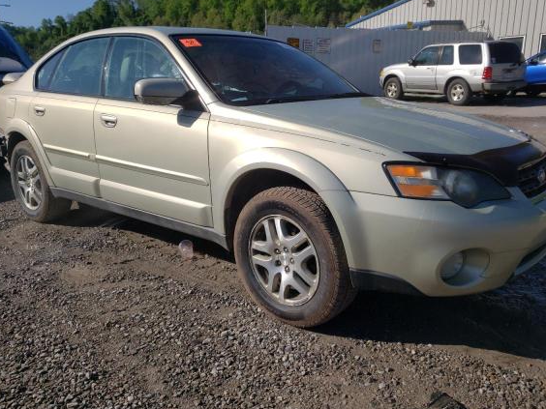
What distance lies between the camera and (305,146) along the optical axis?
282 centimetres

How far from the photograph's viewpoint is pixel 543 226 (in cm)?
267

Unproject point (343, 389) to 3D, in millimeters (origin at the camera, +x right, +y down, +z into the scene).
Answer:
(322, 847, 2443)

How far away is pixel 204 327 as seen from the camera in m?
3.02

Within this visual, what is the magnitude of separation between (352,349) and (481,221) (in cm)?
93

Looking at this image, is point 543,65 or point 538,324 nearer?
point 538,324

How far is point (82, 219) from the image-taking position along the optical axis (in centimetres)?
510

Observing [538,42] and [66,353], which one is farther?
[538,42]

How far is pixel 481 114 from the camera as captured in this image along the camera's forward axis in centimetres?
1344

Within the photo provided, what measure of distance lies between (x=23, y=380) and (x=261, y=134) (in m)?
1.72

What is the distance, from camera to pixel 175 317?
3.14 meters

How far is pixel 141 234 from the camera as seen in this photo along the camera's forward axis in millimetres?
4662

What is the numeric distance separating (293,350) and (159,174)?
59.6 inches

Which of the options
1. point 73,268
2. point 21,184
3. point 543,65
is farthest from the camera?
point 543,65

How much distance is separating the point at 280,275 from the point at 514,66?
582 inches

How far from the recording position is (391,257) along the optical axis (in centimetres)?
256

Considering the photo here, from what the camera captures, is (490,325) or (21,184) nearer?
(490,325)

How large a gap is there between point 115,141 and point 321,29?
17603 mm

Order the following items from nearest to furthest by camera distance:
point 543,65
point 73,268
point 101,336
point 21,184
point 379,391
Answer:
point 379,391, point 101,336, point 73,268, point 21,184, point 543,65

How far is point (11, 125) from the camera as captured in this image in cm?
485

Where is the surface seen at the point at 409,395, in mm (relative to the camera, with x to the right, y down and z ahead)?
(610, 859, 2382)

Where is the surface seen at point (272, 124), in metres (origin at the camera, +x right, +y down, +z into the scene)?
(0.00, -0.45, 3.01)

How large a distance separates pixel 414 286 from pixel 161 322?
4.77ft
